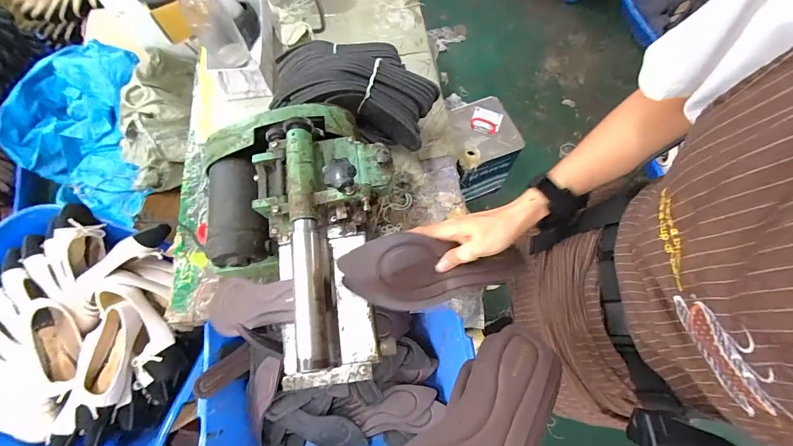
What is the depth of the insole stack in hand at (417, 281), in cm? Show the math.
Edges: (336, 265), (523, 265)
Actual size: about 23.2 cm
Apparent size = 523 - 336 = 187 px
Focal length: about 340 px
Depth = focal length * actual size / apparent size = 340 * 23.2 / 187 = 42.2 cm
